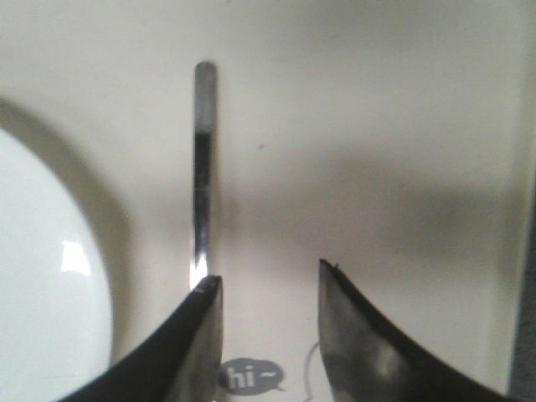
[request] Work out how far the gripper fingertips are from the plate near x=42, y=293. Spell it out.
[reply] Twelve centimetres.
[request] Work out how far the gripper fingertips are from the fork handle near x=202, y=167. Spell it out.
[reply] Eight centimetres.
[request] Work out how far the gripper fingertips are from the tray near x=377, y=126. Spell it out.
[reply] Ten centimetres.
